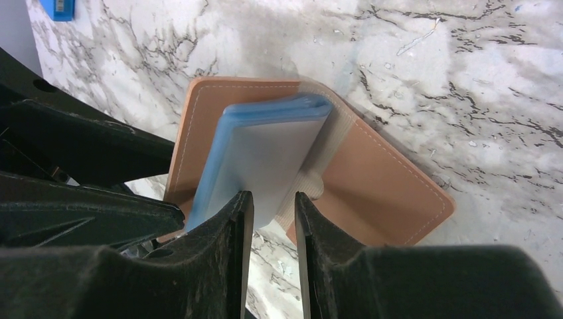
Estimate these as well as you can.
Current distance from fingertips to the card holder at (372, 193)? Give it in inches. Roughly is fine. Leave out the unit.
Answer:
2
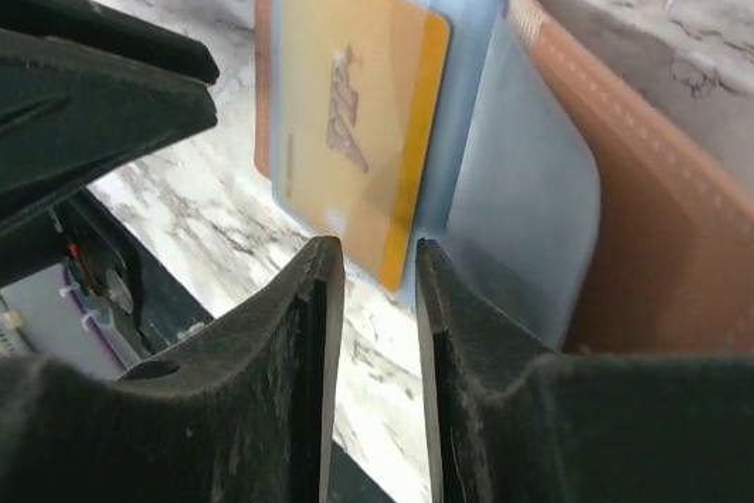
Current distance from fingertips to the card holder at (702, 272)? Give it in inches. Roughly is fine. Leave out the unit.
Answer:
3
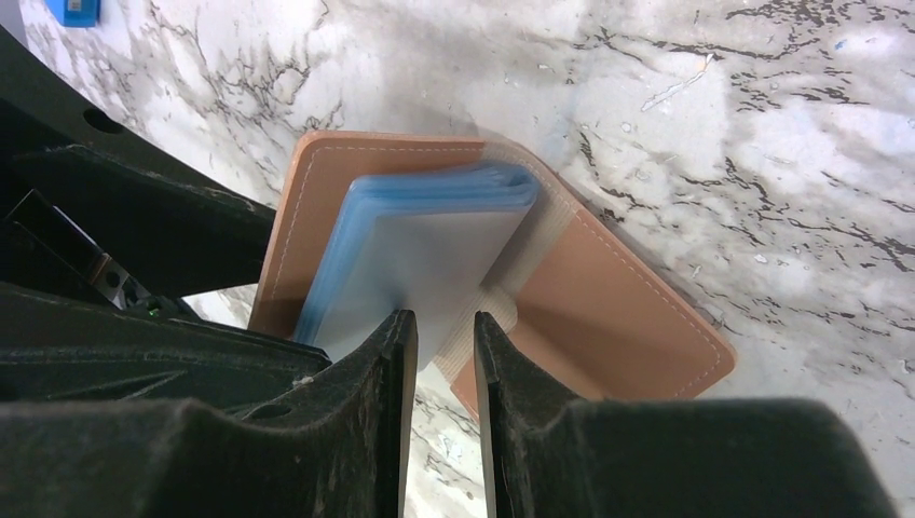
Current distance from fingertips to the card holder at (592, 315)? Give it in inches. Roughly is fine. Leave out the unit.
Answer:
2
